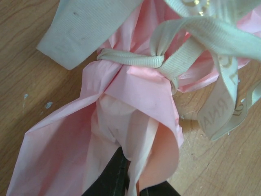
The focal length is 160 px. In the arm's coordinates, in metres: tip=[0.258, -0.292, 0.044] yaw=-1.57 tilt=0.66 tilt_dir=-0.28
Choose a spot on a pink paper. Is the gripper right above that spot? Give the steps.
Pink paper: at (134, 89)
Spot straight below the gripper: (122, 150)
Error right in the picture ~ -0.006 m (as if seen from straight overhead; perspective puts the point's pixel right of the landing spot)
Error up in the picture ~ 0.032 m
Picture right, in the arm's axes = (cos(yaw), sin(yaw)) = (cos(-1.57), sin(-1.57)) = (0.001, -1.000)
Picture up, in the arm's axes = (-sin(yaw), cos(yaw)) = (1.000, 0.001)
Move = error right * picture right + error up * picture up = -0.006 * (0.001, -1.000) + 0.032 * (1.000, 0.001) = (0.032, 0.006) m
New position = tip + move = (0.258, -0.292) + (0.032, 0.006) = (0.290, -0.286) m
Distance to move = sqrt(0.032**2 + 0.006**2) = 0.033 m
Lined up (within 0.02 m)? 0.033 >= 0.02, so no
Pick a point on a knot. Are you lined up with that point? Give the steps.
Knot: at (134, 60)
Spot straight below the gripper: (122, 150)
Error right in the picture ~ -0.005 m (as if seen from straight overhead; perspective puts the point's pixel right of the landing spot)
Error up in the picture ~ 0.046 m
Picture right, in the arm's axes = (cos(yaw), sin(yaw)) = (cos(-1.57), sin(-1.57)) = (0.001, -1.000)
Picture up, in the arm's axes = (-sin(yaw), cos(yaw)) = (1.000, 0.001)
Move = error right * picture right + error up * picture up = -0.005 * (0.001, -1.000) + 0.046 * (1.000, 0.001) = (0.046, 0.005) m
New position = tip + move = (0.258, -0.292) + (0.046, 0.005) = (0.304, -0.287) m
Distance to move = sqrt(0.046**2 + 0.005**2) = 0.046 m
Lined up (within 0.02 m)? 0.046 >= 0.02, so no
